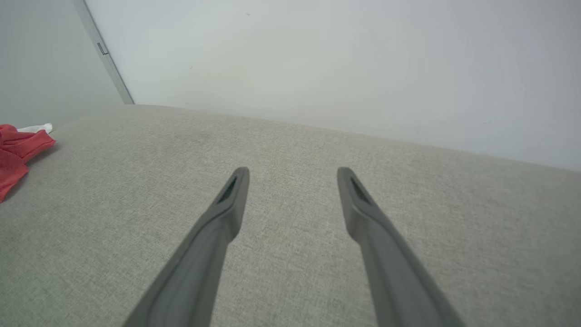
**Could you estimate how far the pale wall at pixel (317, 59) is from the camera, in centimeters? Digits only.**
45.7

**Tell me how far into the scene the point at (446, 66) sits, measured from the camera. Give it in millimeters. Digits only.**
377

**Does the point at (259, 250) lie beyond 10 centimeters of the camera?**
Yes

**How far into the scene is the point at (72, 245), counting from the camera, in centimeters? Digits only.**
19.8

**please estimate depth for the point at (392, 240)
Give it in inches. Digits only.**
2.7

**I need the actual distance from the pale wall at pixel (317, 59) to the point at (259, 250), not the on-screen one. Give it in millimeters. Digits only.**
403

